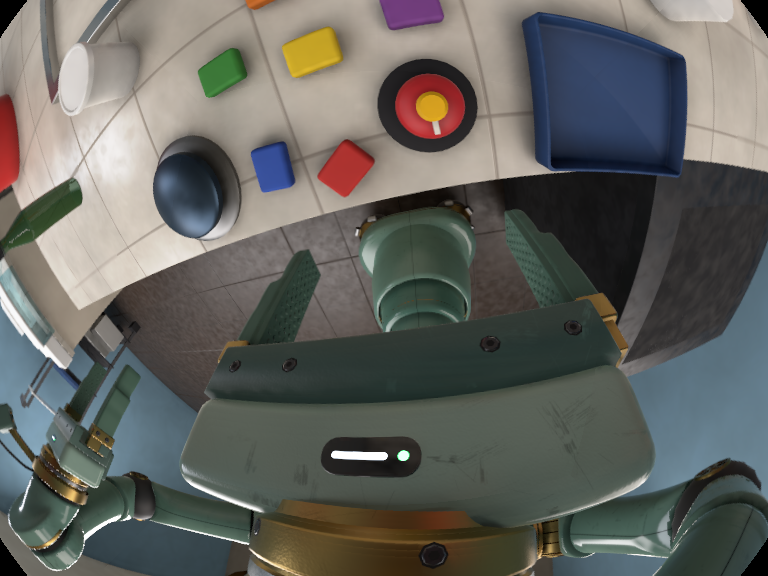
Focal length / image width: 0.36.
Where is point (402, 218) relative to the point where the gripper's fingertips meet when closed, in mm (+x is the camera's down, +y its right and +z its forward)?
(-232, 56, 844)

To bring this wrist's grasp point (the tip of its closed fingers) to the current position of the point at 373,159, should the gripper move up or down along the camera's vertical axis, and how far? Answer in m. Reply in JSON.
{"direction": "up", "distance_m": 0.103}

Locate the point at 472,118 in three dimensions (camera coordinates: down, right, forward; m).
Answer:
(-0.162, 0.084, 0.220)

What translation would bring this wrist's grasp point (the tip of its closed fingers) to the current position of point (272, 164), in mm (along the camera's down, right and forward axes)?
(-105, -129, 103)

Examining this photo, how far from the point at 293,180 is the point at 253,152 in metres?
0.055

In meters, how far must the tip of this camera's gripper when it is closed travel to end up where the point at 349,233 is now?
1.191

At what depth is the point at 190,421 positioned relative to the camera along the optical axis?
10.235 feet

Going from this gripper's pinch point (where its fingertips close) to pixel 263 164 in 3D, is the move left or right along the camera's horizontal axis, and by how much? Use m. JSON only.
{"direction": "left", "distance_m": 0.140}

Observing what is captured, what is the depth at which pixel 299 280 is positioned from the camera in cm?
13.9

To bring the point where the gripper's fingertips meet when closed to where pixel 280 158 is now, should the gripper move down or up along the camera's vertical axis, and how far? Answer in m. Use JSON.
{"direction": "up", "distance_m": 0.109}

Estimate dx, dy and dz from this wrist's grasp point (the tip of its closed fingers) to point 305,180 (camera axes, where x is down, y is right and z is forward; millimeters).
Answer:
(-95, -99, 132)

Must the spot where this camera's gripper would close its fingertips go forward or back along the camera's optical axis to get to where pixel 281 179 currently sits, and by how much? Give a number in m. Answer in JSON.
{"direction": "forward", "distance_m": 0.114}

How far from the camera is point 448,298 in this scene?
0.759 metres

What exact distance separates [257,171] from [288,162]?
0.036 metres

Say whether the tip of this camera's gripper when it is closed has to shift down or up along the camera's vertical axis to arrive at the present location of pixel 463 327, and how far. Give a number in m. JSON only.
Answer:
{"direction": "down", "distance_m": 0.034}

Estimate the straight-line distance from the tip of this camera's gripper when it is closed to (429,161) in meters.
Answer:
0.157

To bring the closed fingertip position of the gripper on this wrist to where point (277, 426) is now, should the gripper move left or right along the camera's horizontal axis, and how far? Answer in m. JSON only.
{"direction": "left", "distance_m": 0.036}

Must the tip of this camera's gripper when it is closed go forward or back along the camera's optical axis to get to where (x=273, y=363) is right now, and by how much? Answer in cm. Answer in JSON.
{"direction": "back", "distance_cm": 8.0}

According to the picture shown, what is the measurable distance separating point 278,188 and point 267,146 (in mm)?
48

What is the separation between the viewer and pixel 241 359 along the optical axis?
0.245 feet
